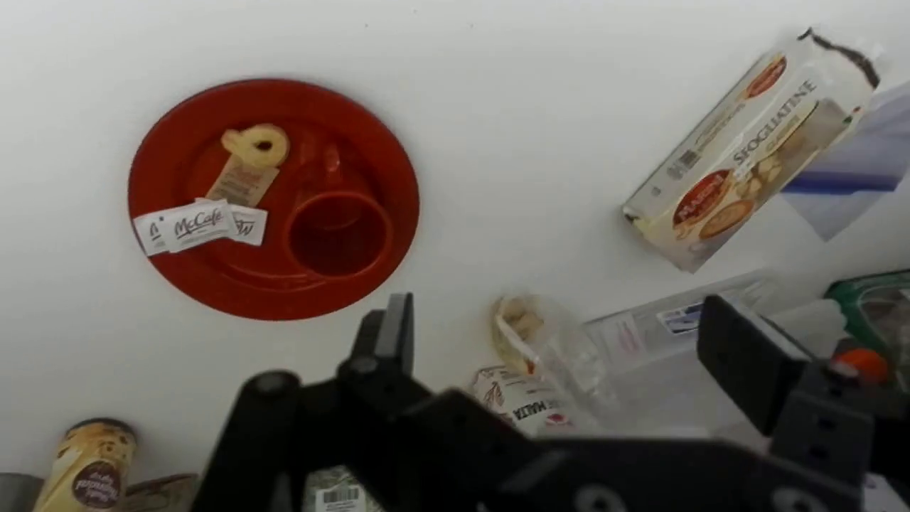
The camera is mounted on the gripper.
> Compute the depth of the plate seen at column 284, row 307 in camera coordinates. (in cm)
55.0 cm.
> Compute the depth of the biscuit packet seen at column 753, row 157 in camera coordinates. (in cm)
53.1 cm.
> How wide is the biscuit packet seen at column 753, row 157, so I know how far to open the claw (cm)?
11.6 cm.
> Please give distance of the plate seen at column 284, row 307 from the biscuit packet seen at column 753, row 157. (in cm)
50.8 cm.
